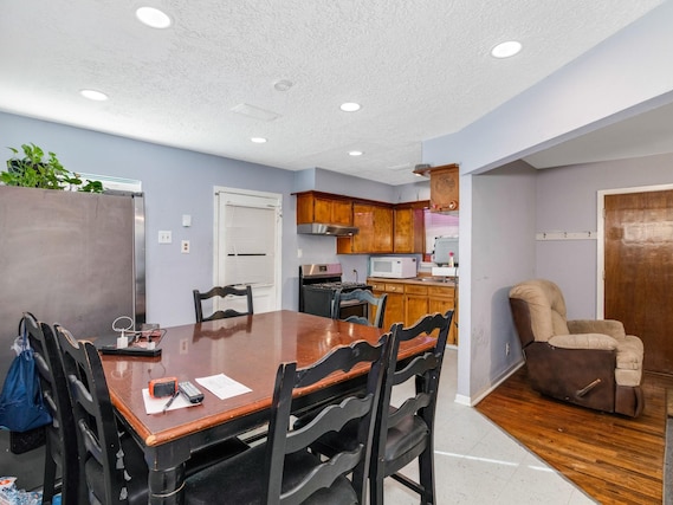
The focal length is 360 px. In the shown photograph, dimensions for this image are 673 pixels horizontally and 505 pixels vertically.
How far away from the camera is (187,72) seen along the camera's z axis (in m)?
2.10

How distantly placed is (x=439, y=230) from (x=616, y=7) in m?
4.10

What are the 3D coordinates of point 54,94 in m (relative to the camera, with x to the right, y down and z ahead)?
(-1.83, -1.03, 2.39)

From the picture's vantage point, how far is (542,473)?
7.06ft

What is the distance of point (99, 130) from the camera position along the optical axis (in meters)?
3.12

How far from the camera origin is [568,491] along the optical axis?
1.98m

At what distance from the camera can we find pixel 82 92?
7.77ft

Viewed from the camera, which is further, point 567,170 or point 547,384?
point 567,170

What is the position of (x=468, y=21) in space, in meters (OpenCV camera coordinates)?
(0.59, -1.03, 1.62)

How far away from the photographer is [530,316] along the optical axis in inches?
128

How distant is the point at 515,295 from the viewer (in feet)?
11.1

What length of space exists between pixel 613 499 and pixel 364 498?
1.52 metres

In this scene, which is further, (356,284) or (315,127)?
(356,284)

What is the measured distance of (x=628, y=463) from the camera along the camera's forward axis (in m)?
2.23

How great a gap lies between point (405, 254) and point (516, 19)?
446 centimetres

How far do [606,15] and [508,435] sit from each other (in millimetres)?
2560

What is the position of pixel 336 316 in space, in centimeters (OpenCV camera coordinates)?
(0, 46, 262)

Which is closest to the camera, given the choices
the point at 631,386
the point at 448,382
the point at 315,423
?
the point at 315,423

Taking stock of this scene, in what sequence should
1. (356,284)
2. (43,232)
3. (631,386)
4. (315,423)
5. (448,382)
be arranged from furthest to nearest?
(356,284) → (448,382) → (631,386) → (43,232) → (315,423)

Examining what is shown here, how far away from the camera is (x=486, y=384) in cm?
337

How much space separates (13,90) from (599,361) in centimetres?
459

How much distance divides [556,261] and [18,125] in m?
5.38
